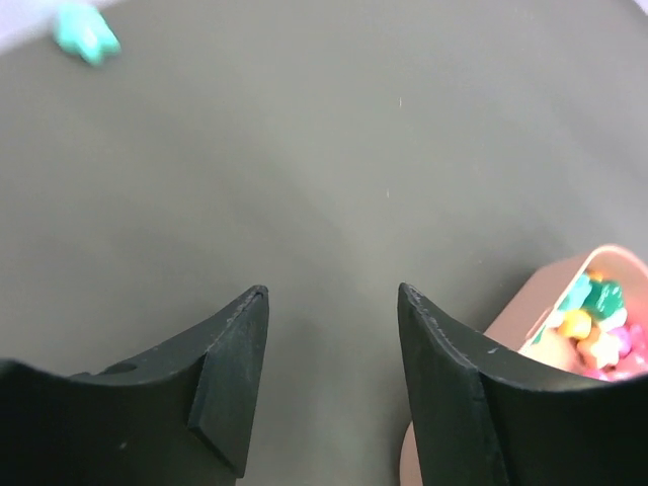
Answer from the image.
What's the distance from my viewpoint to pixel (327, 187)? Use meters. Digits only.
0.202
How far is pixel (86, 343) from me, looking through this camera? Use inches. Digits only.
5.5
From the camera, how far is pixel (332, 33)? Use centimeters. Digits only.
23.7
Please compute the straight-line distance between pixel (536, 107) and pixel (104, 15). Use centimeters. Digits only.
29.0
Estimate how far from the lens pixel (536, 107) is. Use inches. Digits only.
11.9
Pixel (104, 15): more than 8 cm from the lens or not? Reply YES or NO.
YES
